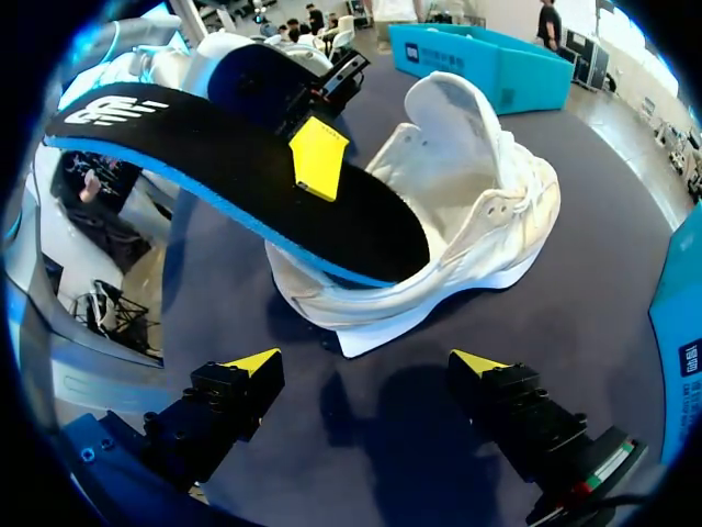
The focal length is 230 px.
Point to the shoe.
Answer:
(472, 210)

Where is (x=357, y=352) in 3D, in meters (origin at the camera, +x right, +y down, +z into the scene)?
(-0.008, 0.068, 0.181)

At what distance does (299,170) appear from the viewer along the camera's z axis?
90 mm

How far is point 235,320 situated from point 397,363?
18.1cm

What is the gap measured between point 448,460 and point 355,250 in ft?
0.615

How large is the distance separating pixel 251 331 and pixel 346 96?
0.771 feet

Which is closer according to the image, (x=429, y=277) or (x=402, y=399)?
(x=429, y=277)

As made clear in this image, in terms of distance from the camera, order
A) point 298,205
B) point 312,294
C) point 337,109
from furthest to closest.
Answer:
point 337,109 → point 312,294 → point 298,205

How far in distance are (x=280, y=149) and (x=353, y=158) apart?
0.754ft

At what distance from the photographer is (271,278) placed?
23.8cm

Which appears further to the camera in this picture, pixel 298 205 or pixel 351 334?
pixel 351 334

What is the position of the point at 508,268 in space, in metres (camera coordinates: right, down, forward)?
(0.118, -0.001, 0.167)

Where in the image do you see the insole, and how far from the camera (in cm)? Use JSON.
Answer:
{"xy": [242, 165], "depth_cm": 7.4}

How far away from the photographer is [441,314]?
192 millimetres

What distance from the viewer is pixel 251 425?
0.067 metres

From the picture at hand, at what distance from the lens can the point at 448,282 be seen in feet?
0.426

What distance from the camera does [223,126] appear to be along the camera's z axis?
70mm

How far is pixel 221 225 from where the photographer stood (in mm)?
297

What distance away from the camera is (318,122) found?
9.6 cm
